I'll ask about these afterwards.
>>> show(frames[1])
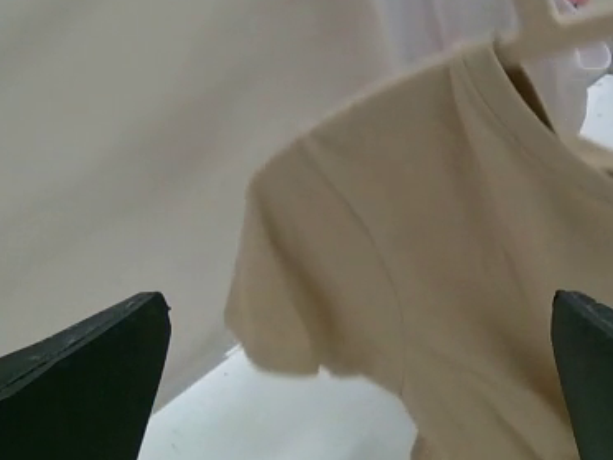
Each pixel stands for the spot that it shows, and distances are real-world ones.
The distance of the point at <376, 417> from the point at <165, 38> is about 0.435 metres.
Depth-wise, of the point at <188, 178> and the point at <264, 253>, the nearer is the point at <264, 253>.
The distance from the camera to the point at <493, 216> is 0.359 metres.
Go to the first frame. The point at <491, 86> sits 0.308 metres from the camera.
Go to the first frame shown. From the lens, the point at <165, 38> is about 0.659 metres away.
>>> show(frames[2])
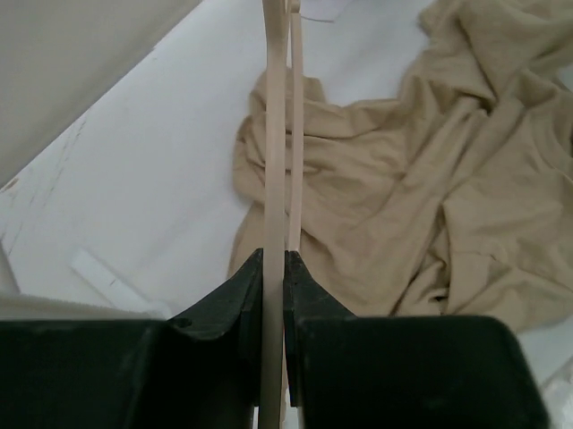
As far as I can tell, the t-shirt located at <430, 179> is 0.362 metres from the camera.
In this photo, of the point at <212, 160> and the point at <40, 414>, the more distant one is the point at <212, 160>.
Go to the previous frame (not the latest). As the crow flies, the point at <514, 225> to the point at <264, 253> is 0.157 metres.
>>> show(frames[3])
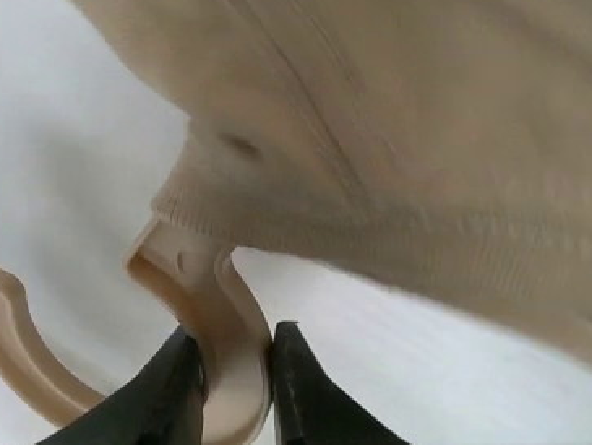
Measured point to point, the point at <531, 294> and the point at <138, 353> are 0.124 metres apart.
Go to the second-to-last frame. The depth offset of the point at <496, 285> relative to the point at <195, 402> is 0.276 metres.
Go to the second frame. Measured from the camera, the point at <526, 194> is 0.360 metres away.
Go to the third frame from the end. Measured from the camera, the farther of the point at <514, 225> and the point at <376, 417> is the point at <376, 417>.
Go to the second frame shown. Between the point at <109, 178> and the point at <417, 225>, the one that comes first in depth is the point at <417, 225>.
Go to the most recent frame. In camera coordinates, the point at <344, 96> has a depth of 0.139 metres.
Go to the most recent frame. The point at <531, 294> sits 0.151 metres from the camera.
